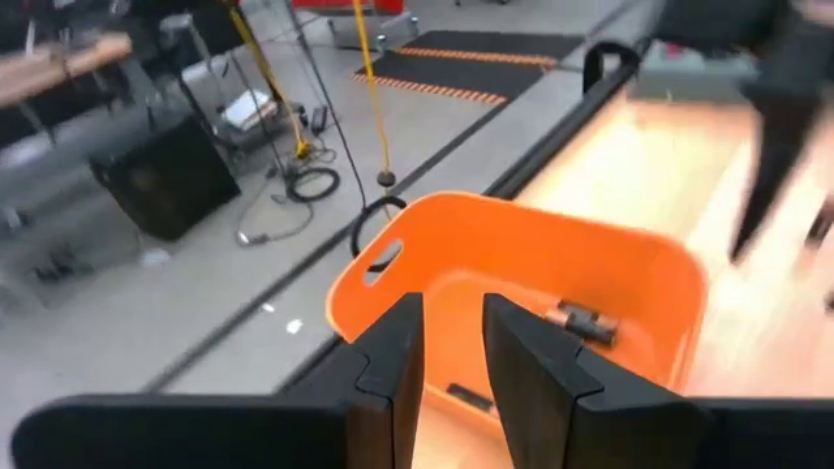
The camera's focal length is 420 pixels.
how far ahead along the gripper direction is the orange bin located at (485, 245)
22.1 centimeters.
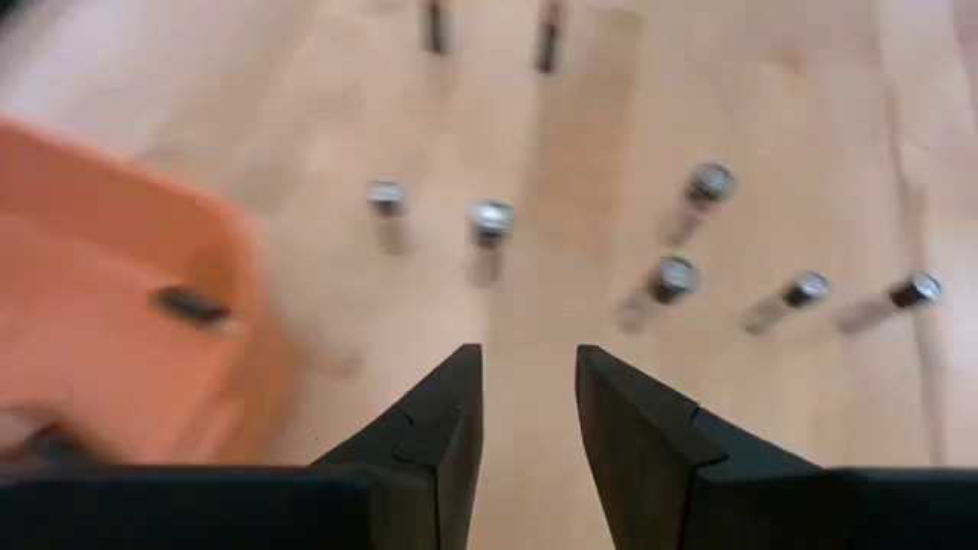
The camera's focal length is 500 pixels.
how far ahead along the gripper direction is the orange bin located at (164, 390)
7.0 centimeters.
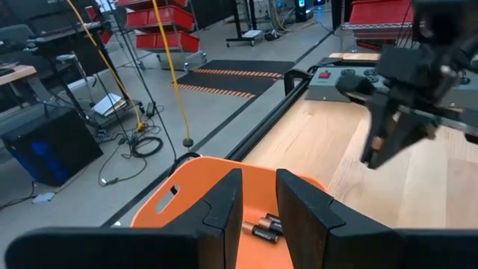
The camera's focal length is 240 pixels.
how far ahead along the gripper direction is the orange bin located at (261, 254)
13.2 centimeters.
